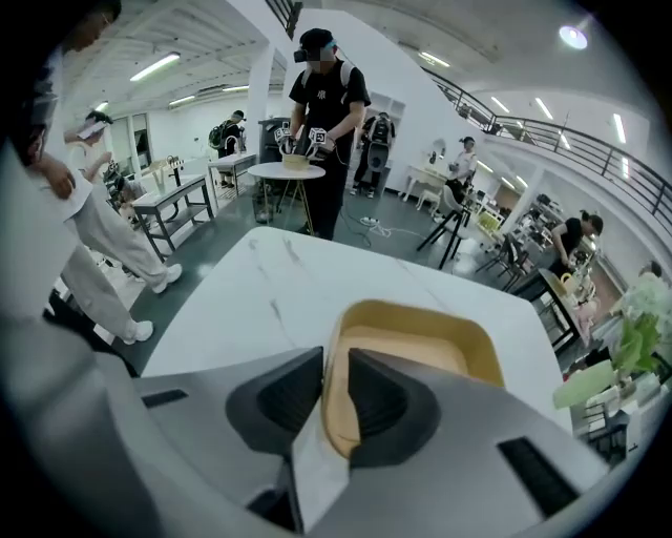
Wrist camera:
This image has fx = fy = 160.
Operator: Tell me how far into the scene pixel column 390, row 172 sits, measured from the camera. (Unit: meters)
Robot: The camera is 2.97 meters from pixel column 390, row 172.
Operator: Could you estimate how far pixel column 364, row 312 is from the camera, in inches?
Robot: I'd say 6 inches.
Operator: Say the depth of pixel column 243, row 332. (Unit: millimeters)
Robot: Roughly 131 millimeters from the viewpoint.
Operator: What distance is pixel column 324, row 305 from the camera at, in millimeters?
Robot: The depth is 172 millimeters.
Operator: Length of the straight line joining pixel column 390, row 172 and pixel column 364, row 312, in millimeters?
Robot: Close to 3674 millimeters.
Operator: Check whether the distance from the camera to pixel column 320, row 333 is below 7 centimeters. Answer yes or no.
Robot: no
